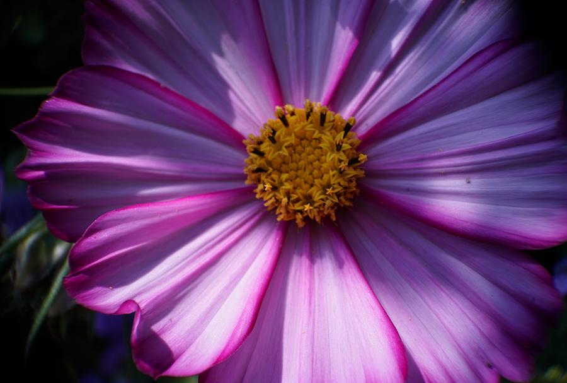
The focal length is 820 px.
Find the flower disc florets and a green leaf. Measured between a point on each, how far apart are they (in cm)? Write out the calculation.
Flower disc florets: pixel (304, 163), depth ≈ 11.1 cm
Green leaf: pixel (46, 303), depth ≈ 11.1 cm
Difference across the image ≈ 4.0 cm
Depth difference = 11.1 − 11.1 = 0.0 cm
Total distance = √(difference across the image² + depth difference²) = √(4.0² + 0.0²) = 4.0 cm
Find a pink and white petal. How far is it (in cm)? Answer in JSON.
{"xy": [122, 147], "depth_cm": 10.6}
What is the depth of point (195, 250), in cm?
10.7
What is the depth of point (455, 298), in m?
0.105
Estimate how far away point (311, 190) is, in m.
0.110
